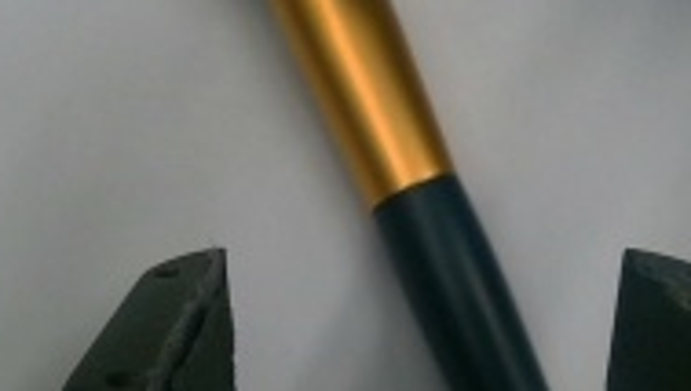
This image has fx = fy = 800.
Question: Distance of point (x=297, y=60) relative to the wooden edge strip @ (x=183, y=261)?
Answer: This image doesn't seem to have a wooden edge strip in it.

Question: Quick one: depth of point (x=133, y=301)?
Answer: Somewhere near 3.4 in.

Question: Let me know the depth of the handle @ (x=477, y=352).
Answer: Close to 5.2 in.

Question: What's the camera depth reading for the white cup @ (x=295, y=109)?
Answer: I can't see the white cup here.

